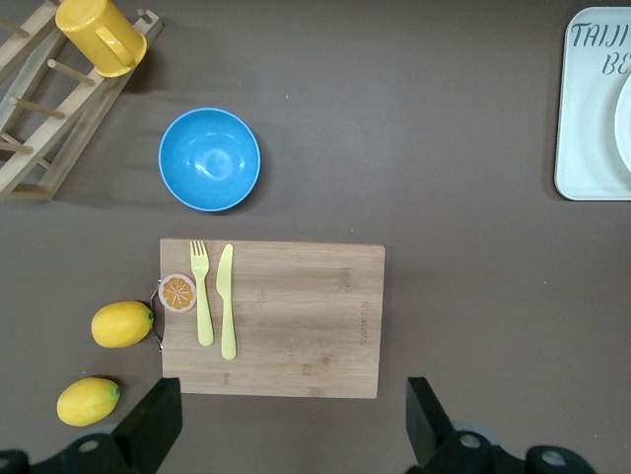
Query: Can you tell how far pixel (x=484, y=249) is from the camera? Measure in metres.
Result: From the lens, pixel (x=484, y=249) is about 0.571 m away.
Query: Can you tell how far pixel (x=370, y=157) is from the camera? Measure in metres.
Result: From the lens, pixel (x=370, y=157) is about 0.556 m away.
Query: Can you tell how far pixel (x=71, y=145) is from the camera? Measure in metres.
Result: From the lens, pixel (x=71, y=145) is about 0.532 m away.
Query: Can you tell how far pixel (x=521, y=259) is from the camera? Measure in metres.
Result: From the lens, pixel (x=521, y=259) is about 0.573 m away.
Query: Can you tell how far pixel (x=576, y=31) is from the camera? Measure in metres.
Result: From the lens, pixel (x=576, y=31) is about 0.535 m away.
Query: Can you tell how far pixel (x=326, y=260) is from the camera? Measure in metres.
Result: From the lens, pixel (x=326, y=260) is about 0.562 m away.
